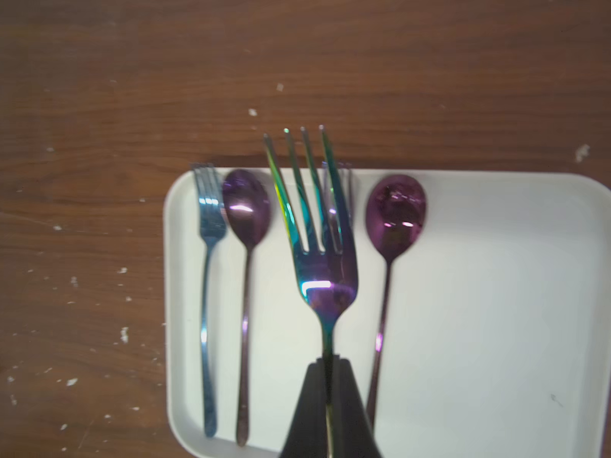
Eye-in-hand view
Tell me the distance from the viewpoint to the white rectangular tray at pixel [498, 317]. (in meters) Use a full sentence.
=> The range from the camera to the white rectangular tray at pixel [498, 317] is 0.169 m.
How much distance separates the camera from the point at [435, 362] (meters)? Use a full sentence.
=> The camera sees the point at [435, 362] at a depth of 0.180 m.
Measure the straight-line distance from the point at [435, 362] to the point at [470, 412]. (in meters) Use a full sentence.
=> distance from the point at [435, 362] to the point at [470, 412] is roughly 0.040 m
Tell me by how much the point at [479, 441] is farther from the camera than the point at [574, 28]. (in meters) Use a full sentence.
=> The depth of the point at [479, 441] minus the depth of the point at [574, 28] comes out to 0.025 m.
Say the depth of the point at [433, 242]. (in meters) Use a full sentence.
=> The z-distance from the camera to the point at [433, 242] is 0.176 m.
